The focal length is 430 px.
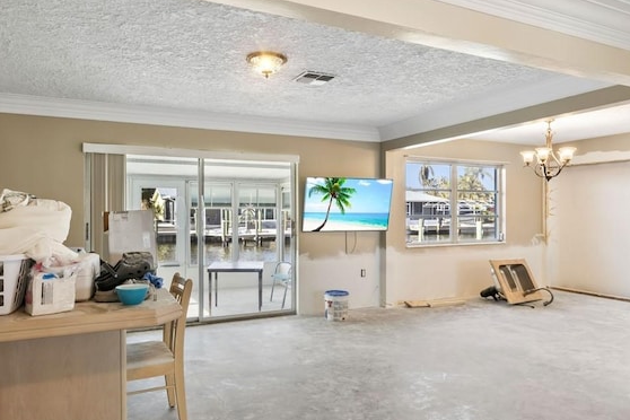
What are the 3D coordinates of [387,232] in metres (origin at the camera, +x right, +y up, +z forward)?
(1.02, -0.31, 6.10)

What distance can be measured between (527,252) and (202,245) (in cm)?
529

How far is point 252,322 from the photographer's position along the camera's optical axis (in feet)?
17.2

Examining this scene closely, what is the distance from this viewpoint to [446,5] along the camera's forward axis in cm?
208

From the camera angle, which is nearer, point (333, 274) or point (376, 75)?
point (376, 75)

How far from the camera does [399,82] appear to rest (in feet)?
12.9

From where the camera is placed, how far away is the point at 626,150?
6.43m

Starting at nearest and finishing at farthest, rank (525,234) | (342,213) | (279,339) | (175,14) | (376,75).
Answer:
(175,14) → (376,75) → (279,339) → (342,213) → (525,234)

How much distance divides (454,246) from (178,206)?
4.06 metres

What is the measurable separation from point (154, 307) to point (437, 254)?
5338 mm

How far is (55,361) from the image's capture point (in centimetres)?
183

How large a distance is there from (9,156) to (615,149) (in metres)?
7.85

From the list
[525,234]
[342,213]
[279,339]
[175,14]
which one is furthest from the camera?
[525,234]

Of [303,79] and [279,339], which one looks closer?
[303,79]

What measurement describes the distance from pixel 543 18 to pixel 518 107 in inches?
81.1

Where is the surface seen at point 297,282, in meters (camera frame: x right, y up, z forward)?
(-0.23, -0.95, 5.65)

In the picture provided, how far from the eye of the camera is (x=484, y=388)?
325cm

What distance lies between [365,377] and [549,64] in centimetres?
254

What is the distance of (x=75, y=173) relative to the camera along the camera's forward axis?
4.49 m

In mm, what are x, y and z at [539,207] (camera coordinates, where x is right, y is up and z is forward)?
(3798, 45, 7433)

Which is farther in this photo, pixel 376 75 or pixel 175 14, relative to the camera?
pixel 376 75

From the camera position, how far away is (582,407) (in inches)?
116

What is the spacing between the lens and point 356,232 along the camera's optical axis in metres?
5.96
